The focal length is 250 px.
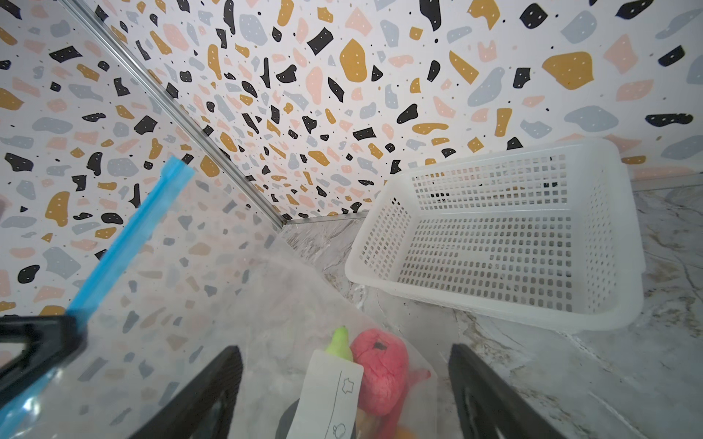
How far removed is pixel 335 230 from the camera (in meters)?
0.724

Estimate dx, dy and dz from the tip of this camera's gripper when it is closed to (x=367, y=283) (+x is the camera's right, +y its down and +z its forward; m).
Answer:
(0.034, 0.048, 0.291)

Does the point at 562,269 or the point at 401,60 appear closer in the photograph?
the point at 562,269

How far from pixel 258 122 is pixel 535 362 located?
0.713 m

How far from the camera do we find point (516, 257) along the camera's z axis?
38.7 centimetres

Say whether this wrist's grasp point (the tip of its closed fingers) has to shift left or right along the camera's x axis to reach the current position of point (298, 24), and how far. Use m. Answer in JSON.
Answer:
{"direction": "left", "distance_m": 0.085}

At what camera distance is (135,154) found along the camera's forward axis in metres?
0.682

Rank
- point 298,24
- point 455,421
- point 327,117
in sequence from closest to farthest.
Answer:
point 455,421
point 298,24
point 327,117

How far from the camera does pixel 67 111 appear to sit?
593mm

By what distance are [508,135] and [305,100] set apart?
0.409m

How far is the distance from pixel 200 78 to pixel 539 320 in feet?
2.650

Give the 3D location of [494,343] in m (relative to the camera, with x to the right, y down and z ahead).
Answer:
(0.201, 0.162, 0.335)

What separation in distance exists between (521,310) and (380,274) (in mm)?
248

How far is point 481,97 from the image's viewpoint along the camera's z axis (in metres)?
0.407

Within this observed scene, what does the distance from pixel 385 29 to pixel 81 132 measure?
0.754 meters

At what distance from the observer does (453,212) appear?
51.9 cm

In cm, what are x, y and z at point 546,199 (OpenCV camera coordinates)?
(33.1, -2.7, 40.7)

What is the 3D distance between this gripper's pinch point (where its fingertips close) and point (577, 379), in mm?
334

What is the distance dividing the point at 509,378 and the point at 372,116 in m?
0.460

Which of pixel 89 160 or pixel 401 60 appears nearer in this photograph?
pixel 401 60

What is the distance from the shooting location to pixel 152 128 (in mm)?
710

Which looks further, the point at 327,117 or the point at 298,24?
the point at 327,117

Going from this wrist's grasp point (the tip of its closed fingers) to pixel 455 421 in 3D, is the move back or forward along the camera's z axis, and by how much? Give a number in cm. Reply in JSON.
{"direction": "forward", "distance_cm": 20.9}

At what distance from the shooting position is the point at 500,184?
43.5 cm

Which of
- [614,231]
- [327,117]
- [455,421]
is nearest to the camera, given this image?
[614,231]

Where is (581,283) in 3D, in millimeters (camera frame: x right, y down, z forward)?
(304, 81, 318)

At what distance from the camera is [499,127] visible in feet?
1.404
